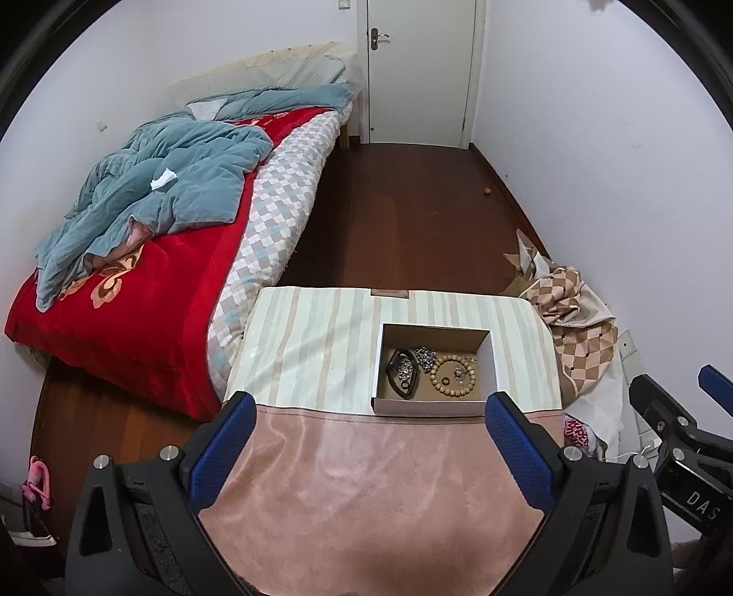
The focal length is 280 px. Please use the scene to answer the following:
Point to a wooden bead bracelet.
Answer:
[441, 388]

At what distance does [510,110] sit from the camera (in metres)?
1.234

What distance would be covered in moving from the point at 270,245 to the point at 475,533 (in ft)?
2.265

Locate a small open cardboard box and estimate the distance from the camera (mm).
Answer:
[489, 367], 394 mm

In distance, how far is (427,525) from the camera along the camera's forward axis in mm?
302

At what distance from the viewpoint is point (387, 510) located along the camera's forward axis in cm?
31.7

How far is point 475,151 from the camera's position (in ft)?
6.294

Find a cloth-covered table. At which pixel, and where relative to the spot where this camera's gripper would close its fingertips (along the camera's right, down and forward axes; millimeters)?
(321, 335), offset (-83, 6, 352)

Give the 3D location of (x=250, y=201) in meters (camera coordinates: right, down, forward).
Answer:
(-0.324, -0.300, 0.680)

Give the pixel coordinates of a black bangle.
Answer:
[397,390]

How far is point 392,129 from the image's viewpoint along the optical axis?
1.935 m

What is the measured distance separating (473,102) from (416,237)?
1.474 meters

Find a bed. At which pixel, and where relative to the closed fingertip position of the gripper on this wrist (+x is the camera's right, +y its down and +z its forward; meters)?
[138,284], offset (-0.535, -0.097, 0.355)

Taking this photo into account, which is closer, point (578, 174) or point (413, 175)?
point (578, 174)

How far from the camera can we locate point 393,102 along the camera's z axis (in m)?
1.730

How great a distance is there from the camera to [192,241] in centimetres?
57.0

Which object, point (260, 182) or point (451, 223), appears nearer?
point (260, 182)

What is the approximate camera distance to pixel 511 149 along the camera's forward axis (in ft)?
4.421

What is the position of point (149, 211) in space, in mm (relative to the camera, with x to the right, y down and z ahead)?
(-607, -277, 564)

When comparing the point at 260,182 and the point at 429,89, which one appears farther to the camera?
the point at 429,89

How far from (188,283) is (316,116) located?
120.9 centimetres

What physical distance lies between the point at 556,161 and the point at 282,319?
4.328ft
